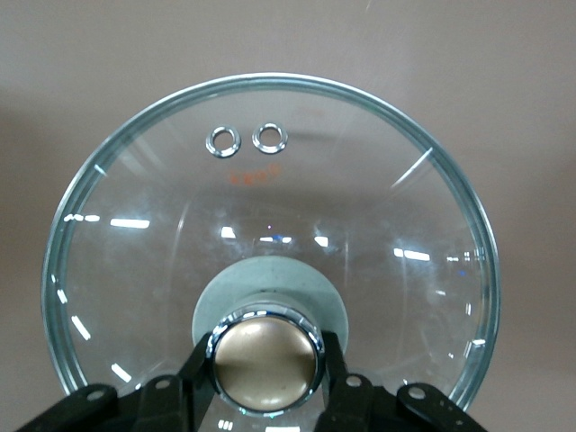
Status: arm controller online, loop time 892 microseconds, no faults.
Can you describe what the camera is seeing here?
A round, see-through lid with a shiny rim and a knob in the middle rests against a plain, brownish-grey background. Bright lights reflect off its surface, and black gripper parts reach in from the bottom of the view.

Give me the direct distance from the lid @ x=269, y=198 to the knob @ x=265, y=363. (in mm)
181

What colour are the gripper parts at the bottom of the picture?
Black

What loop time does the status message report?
892 microseconds

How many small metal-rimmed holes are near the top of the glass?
There are two small metal-rimmed holes.

